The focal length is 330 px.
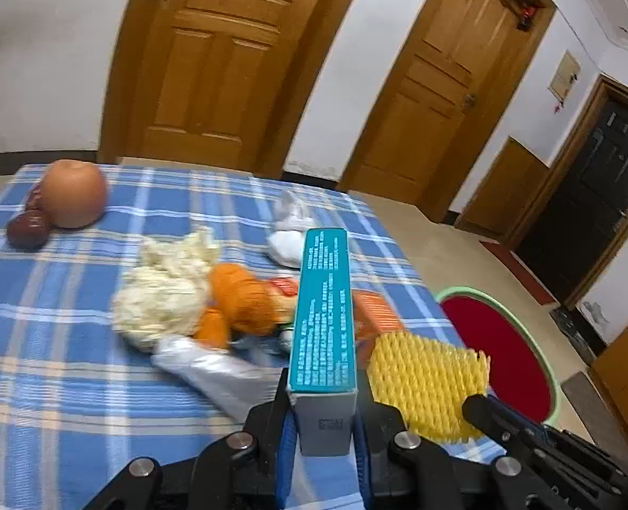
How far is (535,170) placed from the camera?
2.292 meters

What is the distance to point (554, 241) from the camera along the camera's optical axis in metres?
2.341

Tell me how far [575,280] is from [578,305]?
227mm

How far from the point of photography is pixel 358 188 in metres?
2.214

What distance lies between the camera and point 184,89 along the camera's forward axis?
1.460 metres

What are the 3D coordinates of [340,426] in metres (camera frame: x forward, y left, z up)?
(0.088, -0.007, -0.050)

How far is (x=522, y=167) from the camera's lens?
2237 mm

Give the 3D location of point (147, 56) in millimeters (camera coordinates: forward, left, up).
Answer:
(1273, 828, 1016)

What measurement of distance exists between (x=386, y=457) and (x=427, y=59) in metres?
2.192

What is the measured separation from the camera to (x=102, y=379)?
0.167 metres

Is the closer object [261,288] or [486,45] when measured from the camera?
[261,288]

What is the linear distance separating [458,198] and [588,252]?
124.0 centimetres

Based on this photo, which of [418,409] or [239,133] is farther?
[239,133]

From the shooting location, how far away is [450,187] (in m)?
2.234

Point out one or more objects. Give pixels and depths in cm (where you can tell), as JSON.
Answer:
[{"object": "silver wrapper", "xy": [215, 368], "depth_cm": 17.7}, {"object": "orange-brown fruit", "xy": [73, 194], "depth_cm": 23.6}, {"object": "dark red fruit", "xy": [28, 232]}, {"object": "blue plaid tablecloth", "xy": [12, 368]}]

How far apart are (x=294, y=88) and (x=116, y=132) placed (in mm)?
918

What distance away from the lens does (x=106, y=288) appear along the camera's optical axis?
0.224 meters

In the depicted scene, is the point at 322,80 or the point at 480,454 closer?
the point at 480,454
